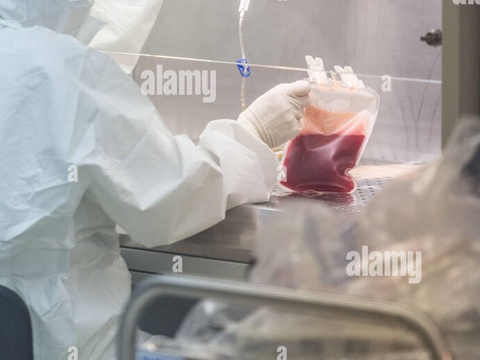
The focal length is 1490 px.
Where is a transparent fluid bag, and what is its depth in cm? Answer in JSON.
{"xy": [330, 133], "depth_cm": 220.6}
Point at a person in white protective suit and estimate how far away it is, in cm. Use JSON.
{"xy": [77, 178], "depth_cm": 187.9}
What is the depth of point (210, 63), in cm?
245.9
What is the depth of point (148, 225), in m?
1.92
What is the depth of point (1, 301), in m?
1.79
